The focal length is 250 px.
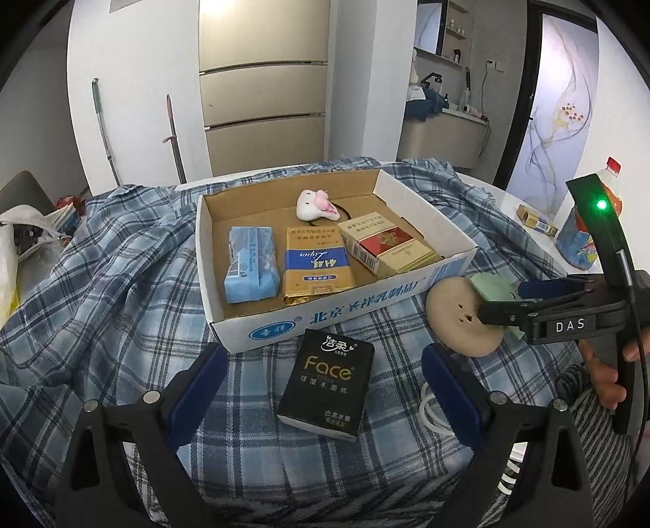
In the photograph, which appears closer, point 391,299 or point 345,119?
point 391,299

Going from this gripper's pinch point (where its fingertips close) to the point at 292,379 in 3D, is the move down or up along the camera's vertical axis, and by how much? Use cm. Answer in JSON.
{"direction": "down", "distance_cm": 2.7}

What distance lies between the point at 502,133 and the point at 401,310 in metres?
2.056

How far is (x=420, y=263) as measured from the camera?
20.9cm

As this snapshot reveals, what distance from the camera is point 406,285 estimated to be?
189 millimetres

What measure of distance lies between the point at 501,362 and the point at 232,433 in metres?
0.214

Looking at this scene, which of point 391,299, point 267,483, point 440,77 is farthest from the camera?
point 440,77

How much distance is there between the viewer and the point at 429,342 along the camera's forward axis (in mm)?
181

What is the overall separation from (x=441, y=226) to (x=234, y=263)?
21.2 centimetres

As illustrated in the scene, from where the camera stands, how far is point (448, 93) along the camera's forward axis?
4.714 ft

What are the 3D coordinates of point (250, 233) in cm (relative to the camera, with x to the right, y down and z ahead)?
(-6.6, -3.6, 21.3)

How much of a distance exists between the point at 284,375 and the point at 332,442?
55mm

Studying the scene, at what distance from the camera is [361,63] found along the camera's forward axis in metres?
0.934

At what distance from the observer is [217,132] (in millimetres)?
830

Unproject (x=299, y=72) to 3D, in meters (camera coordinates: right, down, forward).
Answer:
(-0.104, -0.814, 0.761)

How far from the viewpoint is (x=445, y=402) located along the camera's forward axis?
0.078 m

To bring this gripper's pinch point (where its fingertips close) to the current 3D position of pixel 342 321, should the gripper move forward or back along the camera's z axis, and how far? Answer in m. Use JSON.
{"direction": "forward", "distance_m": 0.062}

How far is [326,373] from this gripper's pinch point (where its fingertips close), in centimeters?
2.6

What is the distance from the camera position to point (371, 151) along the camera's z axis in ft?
4.067

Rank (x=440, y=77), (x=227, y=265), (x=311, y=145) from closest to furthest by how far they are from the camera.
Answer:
(x=227, y=265) → (x=311, y=145) → (x=440, y=77)

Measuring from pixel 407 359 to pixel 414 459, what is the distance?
2.98 inches

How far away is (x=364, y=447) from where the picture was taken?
0.125 metres

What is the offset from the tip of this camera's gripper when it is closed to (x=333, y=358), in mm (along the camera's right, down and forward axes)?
(5, 17, 17)

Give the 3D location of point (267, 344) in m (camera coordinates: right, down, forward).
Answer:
(-0.040, 0.049, 0.168)

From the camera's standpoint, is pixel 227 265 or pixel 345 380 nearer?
pixel 345 380

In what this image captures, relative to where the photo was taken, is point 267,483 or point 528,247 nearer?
point 267,483

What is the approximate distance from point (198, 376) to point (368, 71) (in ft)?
4.478
